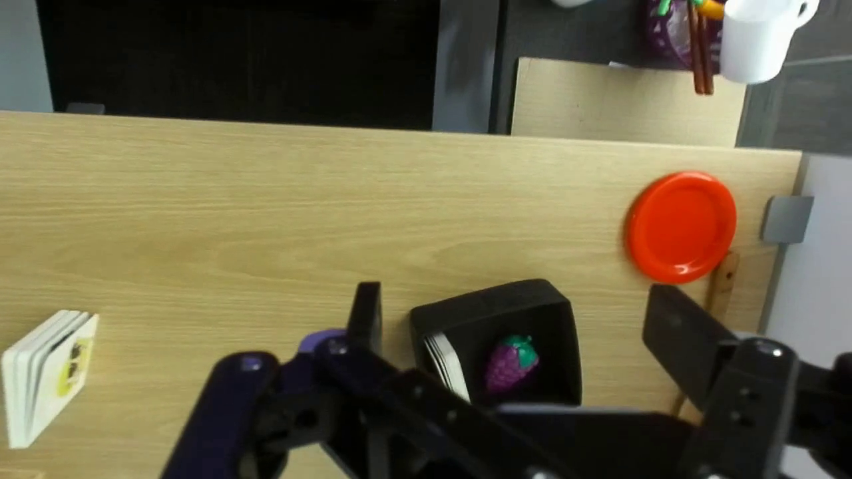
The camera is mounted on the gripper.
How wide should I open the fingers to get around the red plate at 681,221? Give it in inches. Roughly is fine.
It's about 5 inches across.

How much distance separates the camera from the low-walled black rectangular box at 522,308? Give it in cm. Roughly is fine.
Depth: 50 centimeters.

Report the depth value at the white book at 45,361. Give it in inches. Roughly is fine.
Its depth is about 17 inches.

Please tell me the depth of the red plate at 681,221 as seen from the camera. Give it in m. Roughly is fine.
It's about 0.58 meters away.

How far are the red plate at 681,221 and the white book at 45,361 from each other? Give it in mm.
That's roughly 669 millimeters.

